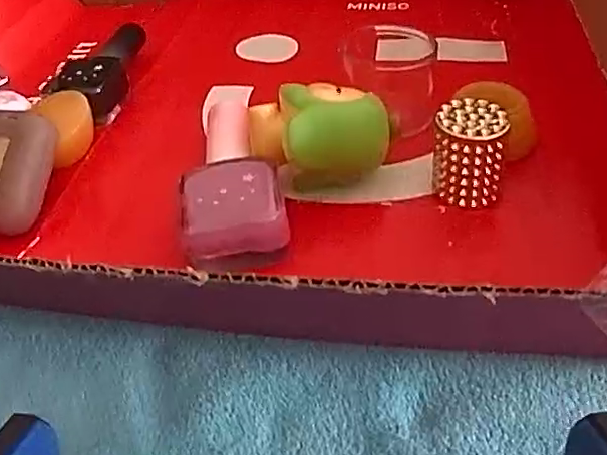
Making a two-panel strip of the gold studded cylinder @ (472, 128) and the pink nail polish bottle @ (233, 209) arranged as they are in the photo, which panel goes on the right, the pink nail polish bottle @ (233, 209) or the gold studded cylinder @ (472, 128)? the gold studded cylinder
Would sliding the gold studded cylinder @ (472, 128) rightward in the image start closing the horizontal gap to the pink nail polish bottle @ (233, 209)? no
